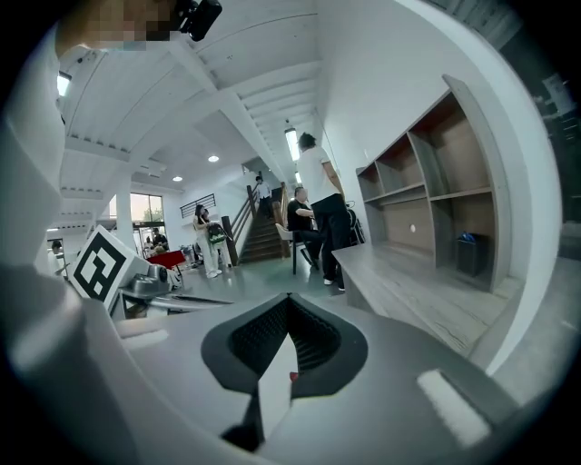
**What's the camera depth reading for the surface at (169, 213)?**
Around 11.0 feet.

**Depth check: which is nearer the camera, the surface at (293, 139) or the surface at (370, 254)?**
The surface at (370, 254).

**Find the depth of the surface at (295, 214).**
Around 6.4 feet.

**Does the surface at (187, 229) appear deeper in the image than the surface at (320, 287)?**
Yes.

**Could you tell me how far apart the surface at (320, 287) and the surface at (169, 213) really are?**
Around 15.0 feet.

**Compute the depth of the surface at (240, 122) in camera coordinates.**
Around 5.6 feet.

